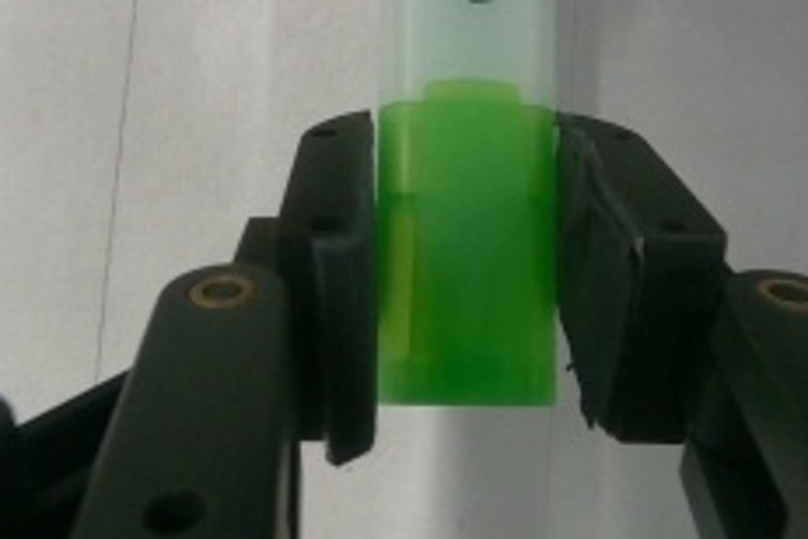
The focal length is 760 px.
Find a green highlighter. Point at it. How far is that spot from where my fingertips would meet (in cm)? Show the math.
Where the fingertips would meet: at (446, 219), depth ≈ 10.8 cm
Green highlighter: at (466, 124), depth ≈ 8.9 cm
Ahead = object depth - fingertip depth = 8.9 - 10.8 = -1.9 cm
Right of the fingertips ≈ 0.2 cm
Down from the fingertips ≈ -1.0 cm
Total distance = sqrt(ahead^2 + right^2 + down^2) = sqrt((-1.9)^2 + 0.2^2 + (-1.0)^2) = 2.2 cm
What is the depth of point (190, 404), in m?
0.06
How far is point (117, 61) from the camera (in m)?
0.16
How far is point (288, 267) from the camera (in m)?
0.08
